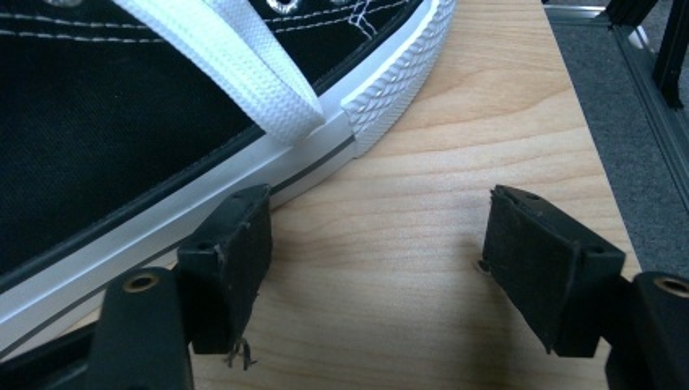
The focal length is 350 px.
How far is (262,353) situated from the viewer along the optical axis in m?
0.09

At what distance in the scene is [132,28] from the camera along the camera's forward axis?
7.6 centimetres

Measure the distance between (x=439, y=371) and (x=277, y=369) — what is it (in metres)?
0.04

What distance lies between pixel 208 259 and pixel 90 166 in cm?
3.8

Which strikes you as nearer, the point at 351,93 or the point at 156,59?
the point at 156,59

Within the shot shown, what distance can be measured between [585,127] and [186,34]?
13.5 cm

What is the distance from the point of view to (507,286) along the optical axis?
8.1 centimetres

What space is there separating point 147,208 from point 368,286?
0.06 metres

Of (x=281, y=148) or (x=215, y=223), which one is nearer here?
(x=215, y=223)

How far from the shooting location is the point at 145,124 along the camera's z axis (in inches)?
3.12

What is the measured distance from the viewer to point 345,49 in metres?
0.10

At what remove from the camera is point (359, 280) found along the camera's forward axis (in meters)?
0.10

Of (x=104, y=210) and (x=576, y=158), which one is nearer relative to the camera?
(x=104, y=210)

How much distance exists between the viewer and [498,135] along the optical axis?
0.13m

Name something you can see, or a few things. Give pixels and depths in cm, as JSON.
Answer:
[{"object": "white-soled sneaker", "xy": [163, 122], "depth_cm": 8.1}]

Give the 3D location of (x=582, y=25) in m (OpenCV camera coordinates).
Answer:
(0.715, -0.507, 1.049)

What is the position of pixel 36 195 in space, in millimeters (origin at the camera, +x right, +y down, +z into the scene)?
(-63, 0, 72)

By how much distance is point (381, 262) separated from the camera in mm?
105
